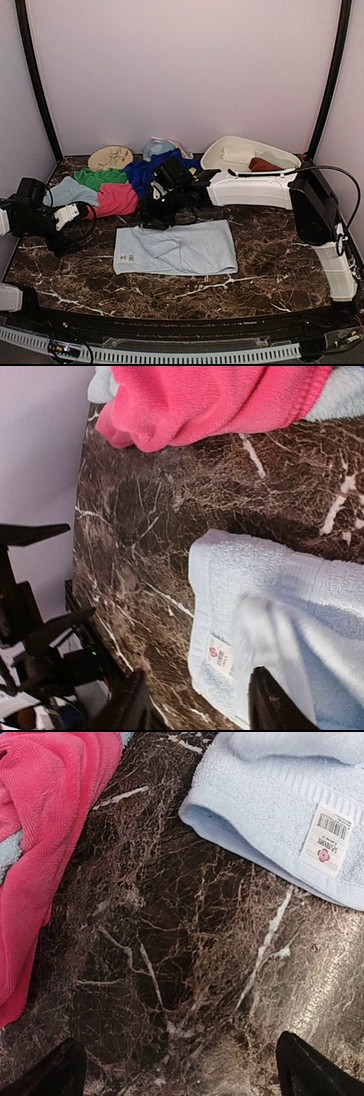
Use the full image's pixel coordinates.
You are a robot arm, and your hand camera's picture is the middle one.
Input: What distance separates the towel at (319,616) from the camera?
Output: Roughly 12.0 cm from the viewpoint.
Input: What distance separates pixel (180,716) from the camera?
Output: Roughly 26.2 cm from the viewpoint.
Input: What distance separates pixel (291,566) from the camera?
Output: Roughly 13.0 cm from the viewpoint.
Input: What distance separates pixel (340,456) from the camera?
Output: Roughly 12.0 cm from the viewpoint.
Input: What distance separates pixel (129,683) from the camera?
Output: Roughly 8.0 cm from the viewpoint.
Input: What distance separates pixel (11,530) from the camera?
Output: Roughly 20.5 cm from the viewpoint.
